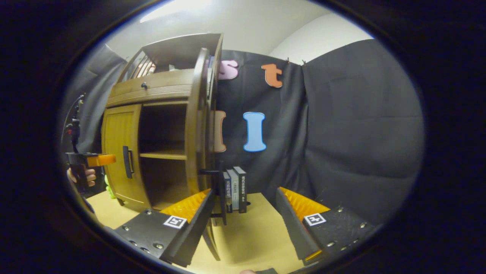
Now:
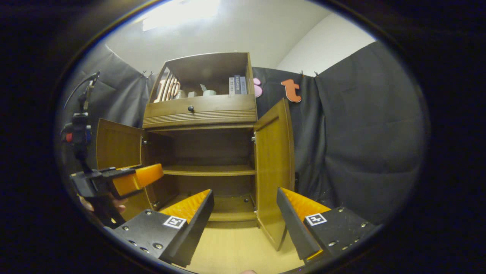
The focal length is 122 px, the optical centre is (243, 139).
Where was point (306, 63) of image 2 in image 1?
[296, 53]
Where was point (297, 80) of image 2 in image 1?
[281, 65]
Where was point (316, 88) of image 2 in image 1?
[302, 75]
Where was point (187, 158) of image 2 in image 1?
[149, 141]
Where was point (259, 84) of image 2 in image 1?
[235, 66]
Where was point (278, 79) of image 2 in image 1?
[258, 63]
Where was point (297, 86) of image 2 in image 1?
[279, 72]
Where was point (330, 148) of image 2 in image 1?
[311, 140]
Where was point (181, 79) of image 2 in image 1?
[157, 62]
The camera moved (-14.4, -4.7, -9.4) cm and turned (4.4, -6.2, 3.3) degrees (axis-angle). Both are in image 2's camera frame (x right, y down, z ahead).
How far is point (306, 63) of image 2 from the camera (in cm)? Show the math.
Same point in image 1: (296, 53)
Lens distortion: too large to triangulate
Depth by eye ~ 129.5 cm
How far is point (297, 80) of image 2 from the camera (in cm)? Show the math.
Same point in image 1: (281, 65)
Lens distortion: too large to triangulate
Depth by eye ~ 104.1 cm
